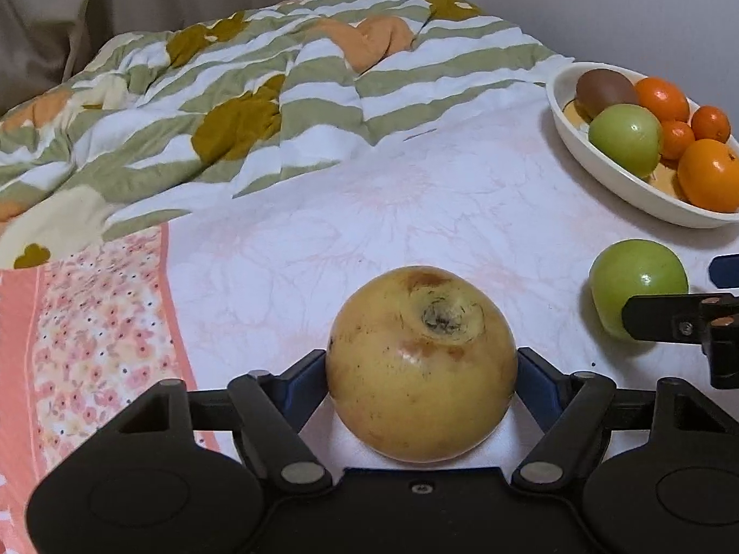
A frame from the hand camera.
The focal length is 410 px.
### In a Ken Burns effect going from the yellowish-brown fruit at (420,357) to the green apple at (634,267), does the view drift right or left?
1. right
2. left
1. right

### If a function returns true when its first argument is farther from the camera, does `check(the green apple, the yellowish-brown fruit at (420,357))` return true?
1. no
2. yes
2. yes

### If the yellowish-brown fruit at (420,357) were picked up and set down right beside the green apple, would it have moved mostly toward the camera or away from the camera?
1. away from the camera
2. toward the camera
1. away from the camera

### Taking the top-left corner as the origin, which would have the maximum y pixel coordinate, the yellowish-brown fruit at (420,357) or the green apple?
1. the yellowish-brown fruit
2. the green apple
1. the yellowish-brown fruit

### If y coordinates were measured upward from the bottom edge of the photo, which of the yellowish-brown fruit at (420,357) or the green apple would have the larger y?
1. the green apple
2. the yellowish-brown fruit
1. the green apple

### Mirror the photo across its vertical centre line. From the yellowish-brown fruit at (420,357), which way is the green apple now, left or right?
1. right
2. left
2. left

